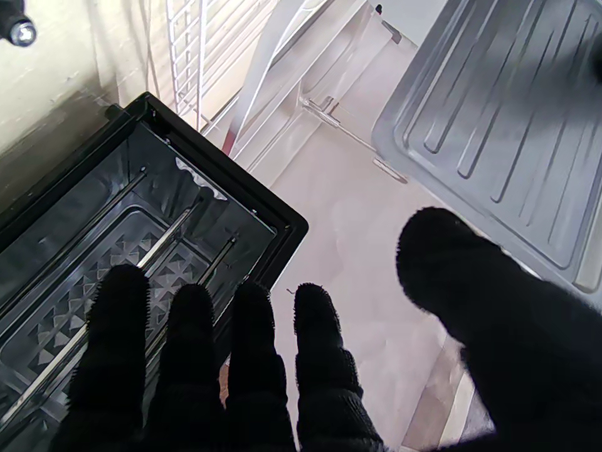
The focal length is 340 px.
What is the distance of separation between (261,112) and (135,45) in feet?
1.466

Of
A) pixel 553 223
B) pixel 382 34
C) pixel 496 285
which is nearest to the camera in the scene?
pixel 496 285

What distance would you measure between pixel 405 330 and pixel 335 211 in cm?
25.6

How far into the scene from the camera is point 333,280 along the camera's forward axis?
0.634 meters

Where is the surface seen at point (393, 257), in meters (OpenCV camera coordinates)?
(0.179, 0.060, 0.685)

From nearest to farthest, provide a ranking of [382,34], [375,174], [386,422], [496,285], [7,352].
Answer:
1. [496,285]
2. [7,352]
3. [386,422]
4. [375,174]
5. [382,34]

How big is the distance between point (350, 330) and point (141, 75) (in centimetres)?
50.9

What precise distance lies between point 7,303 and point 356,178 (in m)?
0.592

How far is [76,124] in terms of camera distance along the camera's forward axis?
0.244m

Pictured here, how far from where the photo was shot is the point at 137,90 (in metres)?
0.288

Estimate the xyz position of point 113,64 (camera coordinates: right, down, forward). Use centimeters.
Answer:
(-13.5, -11.5, 23.5)

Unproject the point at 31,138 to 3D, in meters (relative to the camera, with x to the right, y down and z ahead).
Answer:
(-0.176, -0.057, 0.210)

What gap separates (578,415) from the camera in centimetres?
4.9

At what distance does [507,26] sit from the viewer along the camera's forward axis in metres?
0.226

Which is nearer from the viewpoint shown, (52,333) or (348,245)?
(52,333)

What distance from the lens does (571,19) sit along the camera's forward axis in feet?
0.830

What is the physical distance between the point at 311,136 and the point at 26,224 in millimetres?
570

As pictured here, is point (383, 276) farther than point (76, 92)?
Yes

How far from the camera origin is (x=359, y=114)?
2.524 feet

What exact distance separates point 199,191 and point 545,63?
26.8 cm

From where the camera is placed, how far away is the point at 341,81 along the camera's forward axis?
2.557ft

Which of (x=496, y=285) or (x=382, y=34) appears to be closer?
(x=496, y=285)

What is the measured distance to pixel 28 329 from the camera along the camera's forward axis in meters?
0.317
